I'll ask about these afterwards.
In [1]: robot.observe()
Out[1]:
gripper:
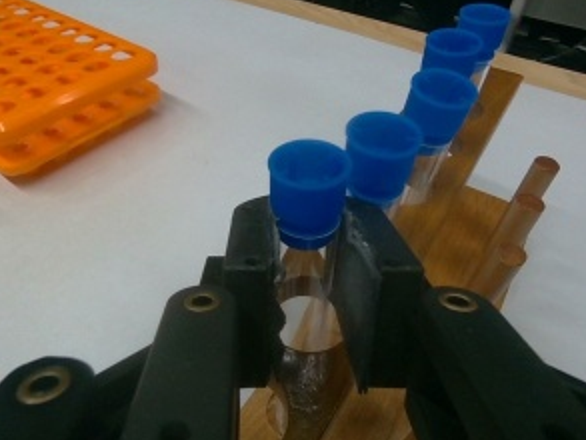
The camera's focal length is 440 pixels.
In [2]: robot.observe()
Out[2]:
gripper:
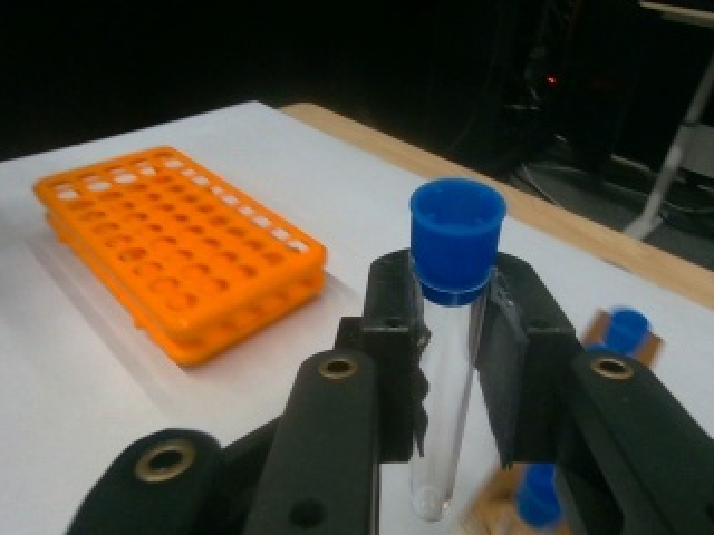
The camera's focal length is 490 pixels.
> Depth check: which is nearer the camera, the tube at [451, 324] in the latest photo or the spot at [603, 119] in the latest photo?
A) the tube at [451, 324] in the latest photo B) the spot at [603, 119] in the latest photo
A
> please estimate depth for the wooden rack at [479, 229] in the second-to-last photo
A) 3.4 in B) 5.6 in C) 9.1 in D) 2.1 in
C
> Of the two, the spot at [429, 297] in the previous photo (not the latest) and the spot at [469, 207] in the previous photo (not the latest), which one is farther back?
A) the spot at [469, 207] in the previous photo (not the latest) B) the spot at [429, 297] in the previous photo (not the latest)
A
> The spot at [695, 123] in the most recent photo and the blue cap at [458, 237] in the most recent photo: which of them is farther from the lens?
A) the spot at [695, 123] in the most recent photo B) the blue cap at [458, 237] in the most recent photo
A
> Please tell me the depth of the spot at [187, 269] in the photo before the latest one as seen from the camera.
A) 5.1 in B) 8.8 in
B
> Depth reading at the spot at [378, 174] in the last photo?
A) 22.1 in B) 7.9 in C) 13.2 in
A
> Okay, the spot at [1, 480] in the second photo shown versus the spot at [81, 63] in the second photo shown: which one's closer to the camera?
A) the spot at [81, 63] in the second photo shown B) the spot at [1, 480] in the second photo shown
B
